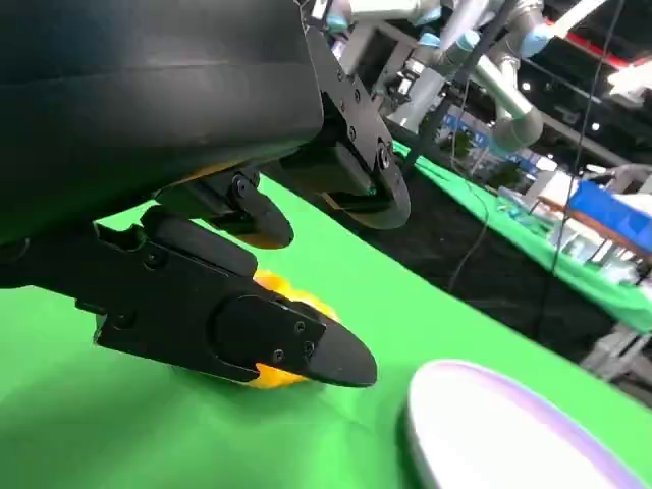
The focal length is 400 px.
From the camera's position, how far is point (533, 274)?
3.000ft

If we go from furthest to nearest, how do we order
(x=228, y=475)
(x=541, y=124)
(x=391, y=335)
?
(x=541, y=124) → (x=391, y=335) → (x=228, y=475)

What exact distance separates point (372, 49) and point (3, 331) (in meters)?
5.938

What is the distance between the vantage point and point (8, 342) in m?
0.168

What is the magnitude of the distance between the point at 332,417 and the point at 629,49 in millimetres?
6480

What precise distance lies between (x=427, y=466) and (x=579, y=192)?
1051mm

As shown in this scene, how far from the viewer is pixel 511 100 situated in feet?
4.735

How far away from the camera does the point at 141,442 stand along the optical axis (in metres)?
0.158

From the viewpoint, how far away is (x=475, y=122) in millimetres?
4988

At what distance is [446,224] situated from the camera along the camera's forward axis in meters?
0.923

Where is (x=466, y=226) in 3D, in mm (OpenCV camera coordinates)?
(306, -44, 913)

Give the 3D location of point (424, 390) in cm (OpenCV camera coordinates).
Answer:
(6.1, 9.6, 26.5)

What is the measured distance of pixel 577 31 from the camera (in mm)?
5030

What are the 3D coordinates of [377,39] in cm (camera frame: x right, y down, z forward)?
(61.6, -279.0, 535.9)

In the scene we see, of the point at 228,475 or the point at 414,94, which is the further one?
the point at 414,94

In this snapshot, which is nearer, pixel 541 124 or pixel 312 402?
pixel 312 402

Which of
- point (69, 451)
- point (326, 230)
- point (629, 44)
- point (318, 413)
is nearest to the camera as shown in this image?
point (69, 451)

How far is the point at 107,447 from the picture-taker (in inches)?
5.90

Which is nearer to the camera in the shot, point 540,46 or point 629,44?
point 540,46

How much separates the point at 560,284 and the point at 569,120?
5.376m

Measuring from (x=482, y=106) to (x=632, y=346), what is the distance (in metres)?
4.624

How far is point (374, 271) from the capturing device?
1.524 ft

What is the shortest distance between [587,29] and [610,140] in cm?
142.3
